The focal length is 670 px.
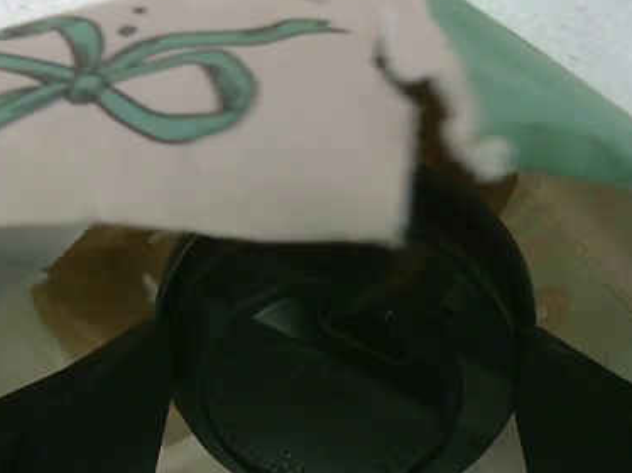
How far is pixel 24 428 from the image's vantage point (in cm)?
8.6

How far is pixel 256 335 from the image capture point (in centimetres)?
14.1

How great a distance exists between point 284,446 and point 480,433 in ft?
0.146

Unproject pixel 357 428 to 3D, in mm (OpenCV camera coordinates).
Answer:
(9, 43, 148)

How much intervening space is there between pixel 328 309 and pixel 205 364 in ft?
0.097

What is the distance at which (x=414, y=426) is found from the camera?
14.7 cm

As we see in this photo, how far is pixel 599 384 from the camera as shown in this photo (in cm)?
10.1

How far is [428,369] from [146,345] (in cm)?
5.8

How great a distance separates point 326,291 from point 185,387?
0.128 feet

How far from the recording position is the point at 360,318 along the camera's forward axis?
0.452 ft

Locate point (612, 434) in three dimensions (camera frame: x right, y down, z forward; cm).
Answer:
(4.1, 2.7, 8.9)

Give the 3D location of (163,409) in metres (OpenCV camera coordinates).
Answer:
(-0.032, 0.036, 0.139)

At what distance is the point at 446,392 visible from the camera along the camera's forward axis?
0.469 ft

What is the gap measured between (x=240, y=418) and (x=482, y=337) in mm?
57

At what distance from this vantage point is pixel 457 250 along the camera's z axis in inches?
5.11

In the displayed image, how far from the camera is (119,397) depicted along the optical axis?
4.45 inches

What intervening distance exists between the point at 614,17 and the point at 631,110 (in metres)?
0.041

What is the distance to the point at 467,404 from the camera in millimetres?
143
